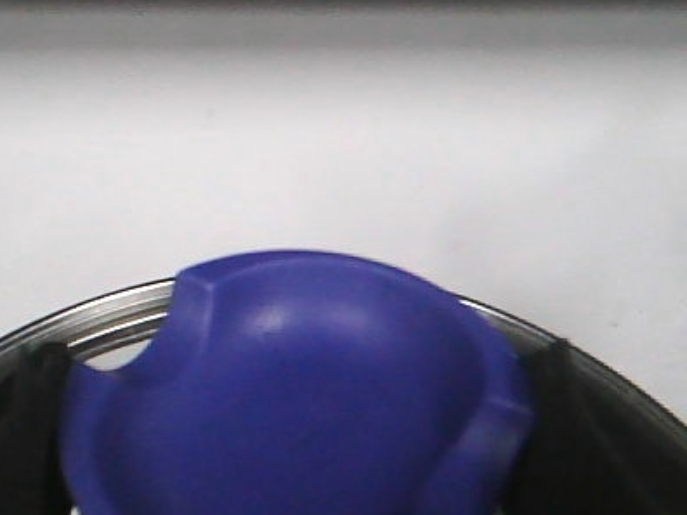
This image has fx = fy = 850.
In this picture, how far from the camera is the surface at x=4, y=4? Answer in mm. About 337 millimeters
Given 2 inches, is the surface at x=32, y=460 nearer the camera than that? No
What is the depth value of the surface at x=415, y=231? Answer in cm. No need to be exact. About 43 centimeters
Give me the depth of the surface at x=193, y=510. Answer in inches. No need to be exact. About 4 inches
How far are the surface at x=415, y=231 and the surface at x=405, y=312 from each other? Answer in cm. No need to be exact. About 30 centimeters
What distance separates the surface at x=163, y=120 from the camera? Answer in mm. About 373 millimeters
